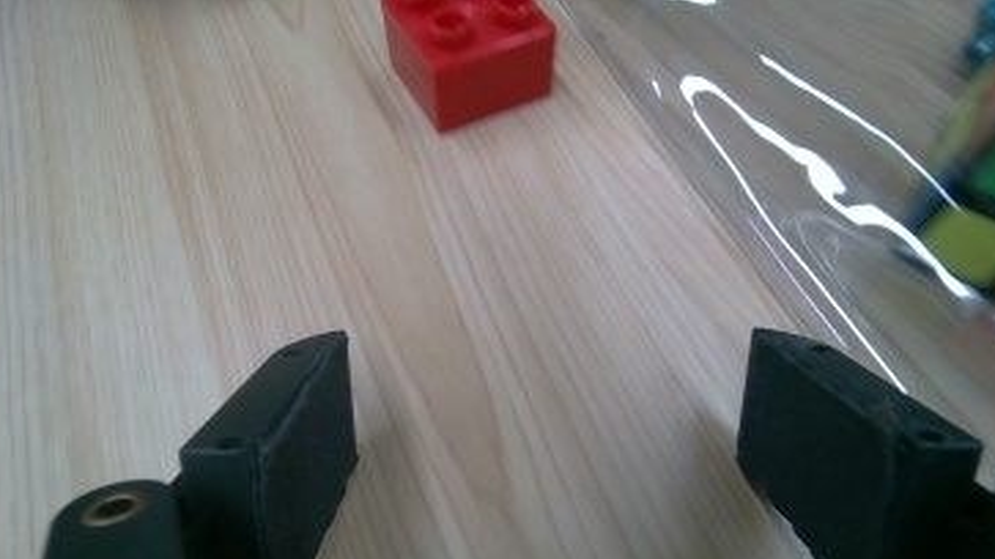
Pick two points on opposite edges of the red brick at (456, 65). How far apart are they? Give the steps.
Physical size ≈ 4.0 cm
Opposite edges: (393, 65), (552, 65)
Size in pixels = 552 - 393 = 159 px
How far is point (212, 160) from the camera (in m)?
0.14
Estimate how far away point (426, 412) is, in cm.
10.8
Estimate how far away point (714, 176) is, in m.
0.14
